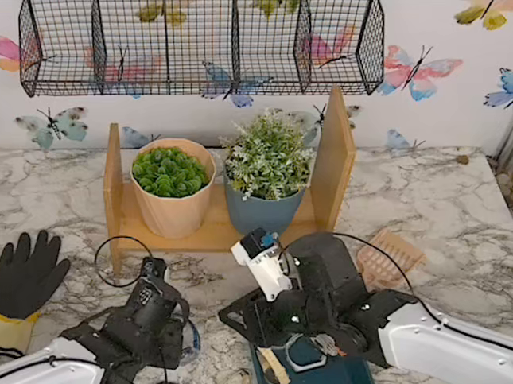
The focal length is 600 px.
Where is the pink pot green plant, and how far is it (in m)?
(172, 180), 0.930 m
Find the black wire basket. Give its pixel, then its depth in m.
(323, 29), 0.996 m
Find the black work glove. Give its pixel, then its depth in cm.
(25, 270), 103.6 cm
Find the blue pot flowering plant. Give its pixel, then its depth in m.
(267, 161), 0.902 m
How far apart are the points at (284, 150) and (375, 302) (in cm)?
31.4
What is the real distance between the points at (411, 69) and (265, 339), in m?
0.647
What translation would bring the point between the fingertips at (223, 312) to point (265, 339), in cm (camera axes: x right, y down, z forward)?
4.7, 1.9, -9.9
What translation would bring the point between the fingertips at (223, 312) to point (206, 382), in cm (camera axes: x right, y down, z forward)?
-2.4, 11.8, 6.2
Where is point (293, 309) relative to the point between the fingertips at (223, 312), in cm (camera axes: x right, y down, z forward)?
8.2, -2.0, -11.1
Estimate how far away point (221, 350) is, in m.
0.969
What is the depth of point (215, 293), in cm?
103.5
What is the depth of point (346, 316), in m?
0.670
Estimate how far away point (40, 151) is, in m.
1.250
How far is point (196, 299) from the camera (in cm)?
101.9
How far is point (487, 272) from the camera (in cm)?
105.6
